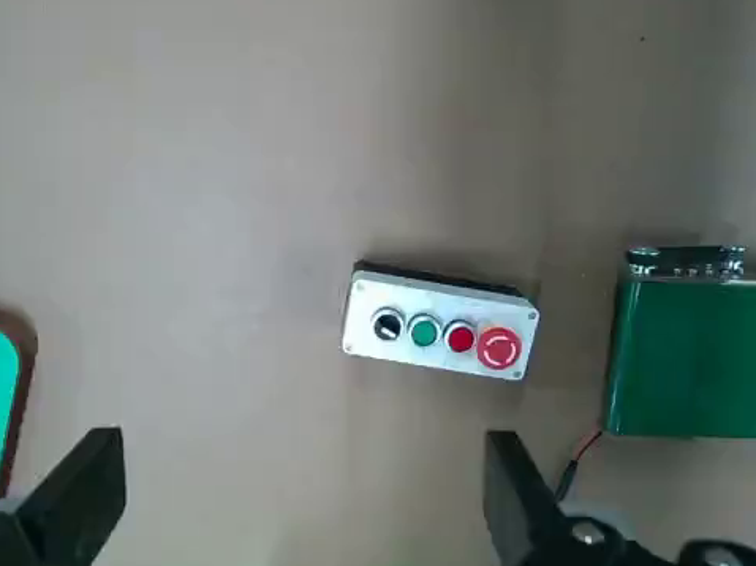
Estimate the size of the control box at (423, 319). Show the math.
Actual size ≈ 17.1 cm
Edge pixels: (347, 307), (533, 337)
Size in the image = sqrt((533 - 347)^2 + (337 - 307)^2) = 188 px
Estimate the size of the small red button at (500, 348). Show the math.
Actual size ≈ 3.8 cm
Edge pixels: (478, 348), (521, 348)
Size in the image = 521 - 478 = 43 px
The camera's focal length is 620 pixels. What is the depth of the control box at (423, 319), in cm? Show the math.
Distance from the camera = focal length * actual size / size in the image = 620 * 17.1 / 188 = 56.4 cm
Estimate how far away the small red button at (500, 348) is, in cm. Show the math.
Distance from the camera = focal length * actual size / size in the image = 620 * 3.8 / 43 = 54.8 cm
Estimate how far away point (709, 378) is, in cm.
56.4
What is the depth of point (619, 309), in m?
0.62
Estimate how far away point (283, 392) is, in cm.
63.9
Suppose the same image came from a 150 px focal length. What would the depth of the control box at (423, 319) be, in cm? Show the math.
Distance from the camera = focal length * actual size / size in the image = 150 * 17.1 / 188 = 13.6 cm
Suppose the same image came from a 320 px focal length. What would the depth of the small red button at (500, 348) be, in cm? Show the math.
Distance from the camera = focal length * actual size / size in the image = 320 * 3.8 / 43 = 28.3 cm
